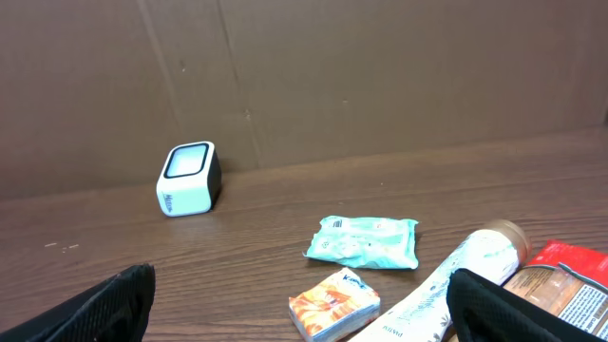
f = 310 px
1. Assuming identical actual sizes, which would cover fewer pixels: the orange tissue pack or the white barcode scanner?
the white barcode scanner
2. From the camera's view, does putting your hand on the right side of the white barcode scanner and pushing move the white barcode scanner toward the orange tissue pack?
no
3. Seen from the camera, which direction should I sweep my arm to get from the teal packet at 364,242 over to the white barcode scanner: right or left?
left
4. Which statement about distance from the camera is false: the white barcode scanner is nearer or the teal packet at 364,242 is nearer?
the white barcode scanner is nearer
